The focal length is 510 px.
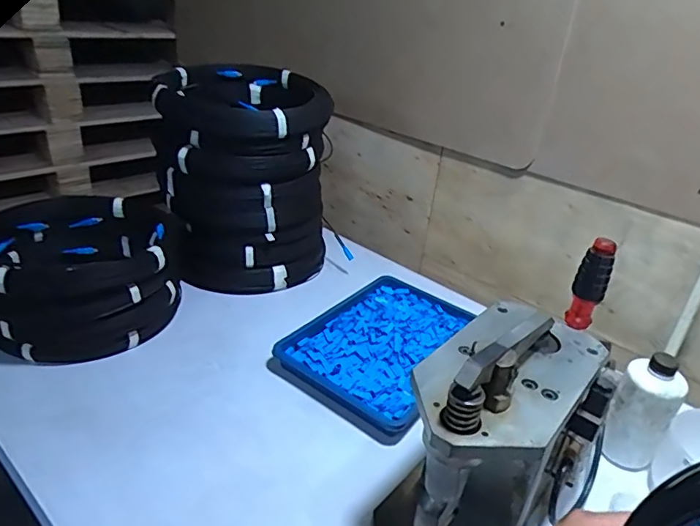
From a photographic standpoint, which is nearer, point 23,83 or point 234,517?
point 234,517

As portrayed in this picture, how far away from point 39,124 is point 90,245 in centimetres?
63.0

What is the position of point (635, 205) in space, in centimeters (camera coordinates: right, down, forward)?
(48.6, -9.8, 85.7)

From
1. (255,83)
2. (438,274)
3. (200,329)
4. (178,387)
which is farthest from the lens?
(438,274)

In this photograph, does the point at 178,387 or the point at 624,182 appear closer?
the point at 178,387

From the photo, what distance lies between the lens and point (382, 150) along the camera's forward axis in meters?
1.221

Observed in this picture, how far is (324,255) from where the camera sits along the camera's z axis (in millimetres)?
1059

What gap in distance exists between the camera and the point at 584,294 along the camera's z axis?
1.840ft

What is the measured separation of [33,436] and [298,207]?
1.669 ft

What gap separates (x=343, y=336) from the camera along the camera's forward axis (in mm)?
848

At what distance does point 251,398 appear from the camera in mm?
734

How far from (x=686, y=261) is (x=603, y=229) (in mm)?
139

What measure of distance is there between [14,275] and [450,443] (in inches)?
23.15

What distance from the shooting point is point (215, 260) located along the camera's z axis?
91.8 cm

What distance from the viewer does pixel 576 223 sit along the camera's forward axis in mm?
935

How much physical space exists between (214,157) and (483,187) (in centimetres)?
52.8

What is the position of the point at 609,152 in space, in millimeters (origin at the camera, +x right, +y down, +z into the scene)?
(438, -187, 851)

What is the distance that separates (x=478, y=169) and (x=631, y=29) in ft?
1.129

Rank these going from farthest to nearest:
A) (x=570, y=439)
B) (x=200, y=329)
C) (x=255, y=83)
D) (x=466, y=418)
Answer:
(x=255, y=83) → (x=200, y=329) → (x=570, y=439) → (x=466, y=418)

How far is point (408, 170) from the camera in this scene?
114.6 cm

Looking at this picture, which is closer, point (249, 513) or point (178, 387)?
point (249, 513)

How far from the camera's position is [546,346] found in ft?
1.766

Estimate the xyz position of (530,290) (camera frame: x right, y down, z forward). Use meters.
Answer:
(0.369, 0.056, 1.034)
